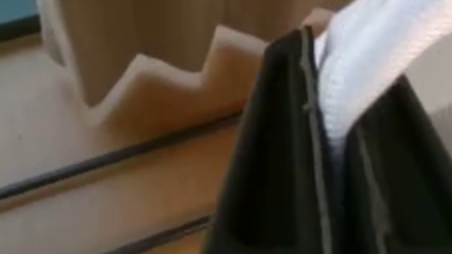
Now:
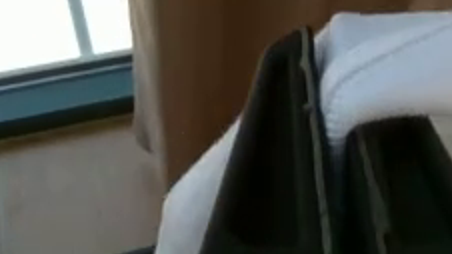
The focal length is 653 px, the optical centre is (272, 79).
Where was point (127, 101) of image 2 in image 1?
[34, 18]
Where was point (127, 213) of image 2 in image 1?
[48, 131]
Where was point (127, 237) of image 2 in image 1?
[49, 157]
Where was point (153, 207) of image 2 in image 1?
[74, 125]
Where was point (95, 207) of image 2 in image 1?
[13, 129]
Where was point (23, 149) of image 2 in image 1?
out of view
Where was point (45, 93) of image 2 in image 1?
out of view
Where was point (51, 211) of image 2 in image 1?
out of view
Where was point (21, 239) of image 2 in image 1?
out of view
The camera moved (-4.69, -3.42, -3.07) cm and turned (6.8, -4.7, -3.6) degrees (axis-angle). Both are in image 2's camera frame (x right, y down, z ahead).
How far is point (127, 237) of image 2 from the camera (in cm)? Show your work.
Match in image 1: (49, 157)
Lens distortion: small
Corrected for the turn = (49, 157) rotated by (-6.8, 4.7, 3.6) degrees = (97, 222)
Parallax in x = 97 - 127 = -30 px
Pixels from centre = 97 - 272 = -175 px
Depth = (focal length * move right - pixels from centre * move ahead) / parallax = (653 * (-4.69) - (-175) * (-3.07)) / (-30) = (-3062.57 - 537.25) / (-30) = -3599.82 / (-30) = 120.0 cm
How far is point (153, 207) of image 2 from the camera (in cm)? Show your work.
Match in image 1: (74, 125)
Lens distortion: small
Corrected for the turn = (74, 125) rotated by (-6.8, 4.7, 3.6) degrees = (124, 191)
Parallax in x = 124 - 153 = -29 px
Pixels from centre = 124 - 272 = -148 px
Depth = (focal length * move right - pixels from centre * move ahead) / parallax = (653 * (-4.69) - (-148) * (-3.07)) / (-29) = (-3062.57 - 454.36) / (-29) = -3516.93 / (-29) = 121.3 cm
